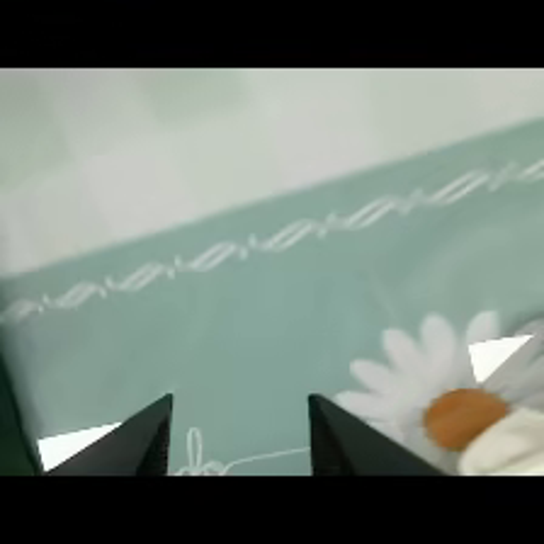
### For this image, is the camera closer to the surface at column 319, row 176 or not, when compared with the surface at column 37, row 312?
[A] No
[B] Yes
B

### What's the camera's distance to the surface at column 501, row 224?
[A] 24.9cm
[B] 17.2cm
A

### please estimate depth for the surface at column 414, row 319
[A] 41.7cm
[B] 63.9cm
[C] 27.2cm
C

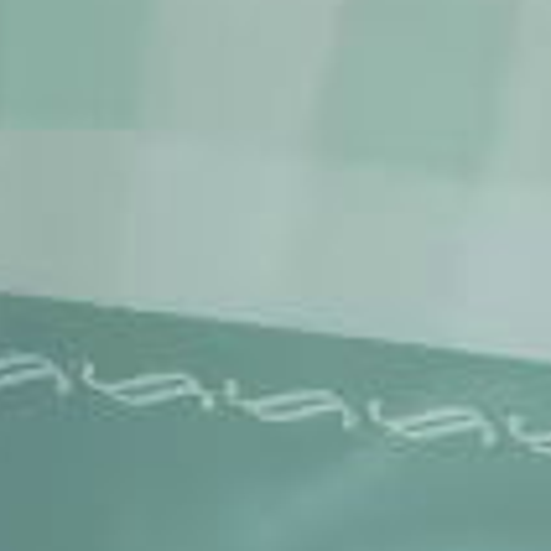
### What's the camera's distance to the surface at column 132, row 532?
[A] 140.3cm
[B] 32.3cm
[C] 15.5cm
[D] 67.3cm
B

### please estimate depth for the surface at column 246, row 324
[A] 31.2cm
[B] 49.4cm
A

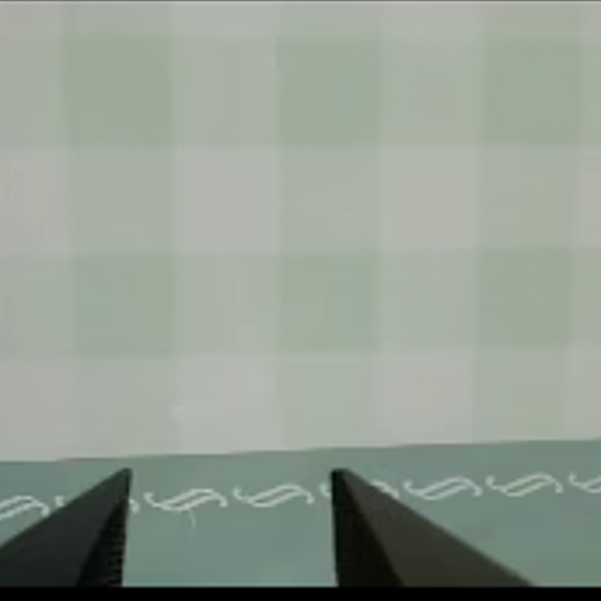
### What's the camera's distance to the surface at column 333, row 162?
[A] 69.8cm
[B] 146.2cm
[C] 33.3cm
C

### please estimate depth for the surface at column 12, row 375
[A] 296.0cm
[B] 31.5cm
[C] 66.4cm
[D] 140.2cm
B

